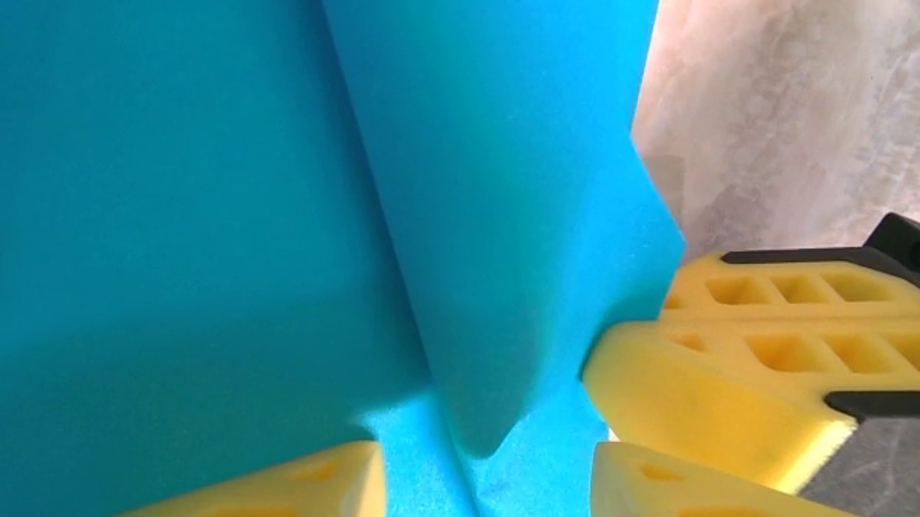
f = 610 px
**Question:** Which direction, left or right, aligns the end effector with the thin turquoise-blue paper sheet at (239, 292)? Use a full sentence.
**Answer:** The side of the gripper that the thin turquoise-blue paper sheet at (239, 292) is on is the left.

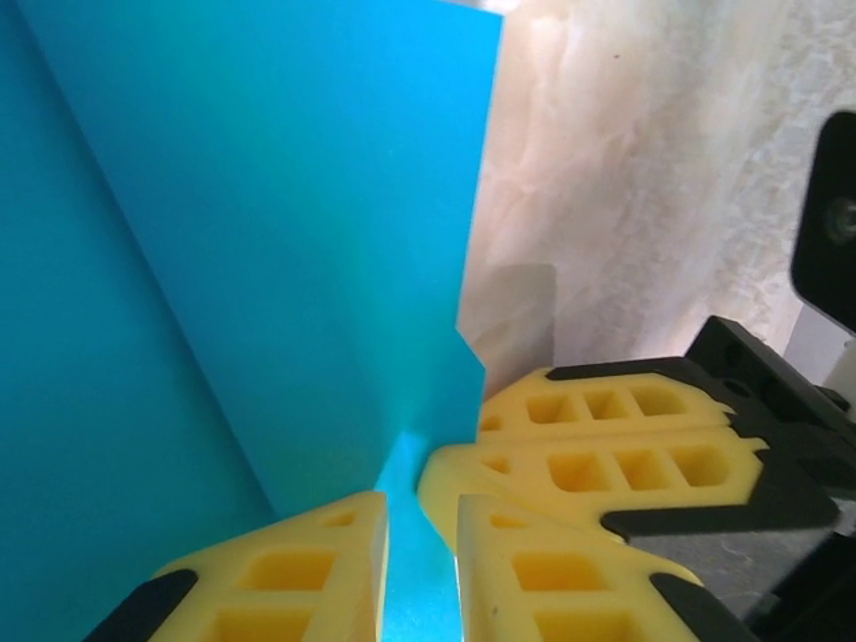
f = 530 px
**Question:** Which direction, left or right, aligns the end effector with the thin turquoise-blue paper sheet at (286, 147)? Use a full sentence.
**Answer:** The side of the gripper that the thin turquoise-blue paper sheet at (286, 147) is on is the left.

